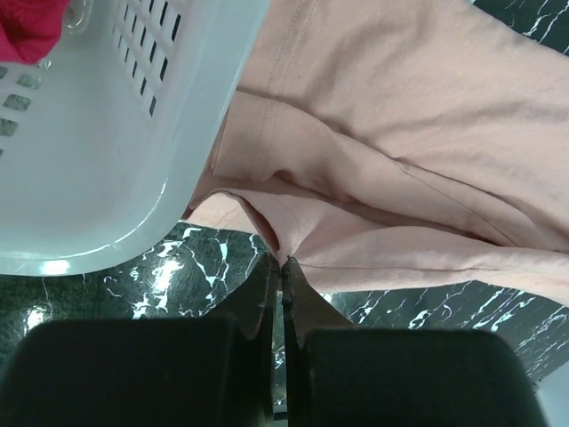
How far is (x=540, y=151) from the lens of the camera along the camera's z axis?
280mm

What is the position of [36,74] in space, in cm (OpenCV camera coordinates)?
(-9.4, -5.4, 12.9)

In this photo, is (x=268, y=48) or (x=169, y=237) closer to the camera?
(x=268, y=48)

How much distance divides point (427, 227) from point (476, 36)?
0.486 ft

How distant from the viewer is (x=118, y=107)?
0.12 metres

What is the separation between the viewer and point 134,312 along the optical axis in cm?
27.1

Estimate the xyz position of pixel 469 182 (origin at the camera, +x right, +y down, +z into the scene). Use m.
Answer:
(0.146, -0.027, 0.273)

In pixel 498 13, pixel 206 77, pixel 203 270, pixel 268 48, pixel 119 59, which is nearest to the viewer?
pixel 206 77

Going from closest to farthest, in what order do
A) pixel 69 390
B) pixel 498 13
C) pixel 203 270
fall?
pixel 69 390 < pixel 498 13 < pixel 203 270

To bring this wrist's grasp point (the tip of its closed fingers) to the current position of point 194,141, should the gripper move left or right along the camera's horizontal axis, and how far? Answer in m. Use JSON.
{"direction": "left", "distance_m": 0.021}

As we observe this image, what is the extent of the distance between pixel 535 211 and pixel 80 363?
380 millimetres

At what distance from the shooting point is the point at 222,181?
8.22 inches

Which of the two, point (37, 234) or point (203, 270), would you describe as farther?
point (203, 270)

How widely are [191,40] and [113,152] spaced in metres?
0.05

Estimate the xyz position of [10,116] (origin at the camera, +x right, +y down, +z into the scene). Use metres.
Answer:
(-0.092, -0.033, 0.114)

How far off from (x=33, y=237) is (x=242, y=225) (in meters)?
0.15

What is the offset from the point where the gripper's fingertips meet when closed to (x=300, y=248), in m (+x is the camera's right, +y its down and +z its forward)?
(0.011, 0.000, 0.065)

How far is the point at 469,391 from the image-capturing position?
0.099ft

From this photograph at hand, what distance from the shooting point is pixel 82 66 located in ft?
0.46

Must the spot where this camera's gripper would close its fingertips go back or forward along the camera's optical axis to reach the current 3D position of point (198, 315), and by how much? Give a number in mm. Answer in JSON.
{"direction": "back", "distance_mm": 68}

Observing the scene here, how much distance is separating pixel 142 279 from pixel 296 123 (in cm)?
16.0

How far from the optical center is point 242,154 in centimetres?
19.5

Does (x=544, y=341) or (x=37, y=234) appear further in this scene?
(x=37, y=234)

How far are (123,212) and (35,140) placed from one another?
0.151 feet

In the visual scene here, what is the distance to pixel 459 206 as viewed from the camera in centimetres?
28.2

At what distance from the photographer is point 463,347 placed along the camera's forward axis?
0.107 ft

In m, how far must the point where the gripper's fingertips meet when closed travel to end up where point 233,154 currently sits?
0.08
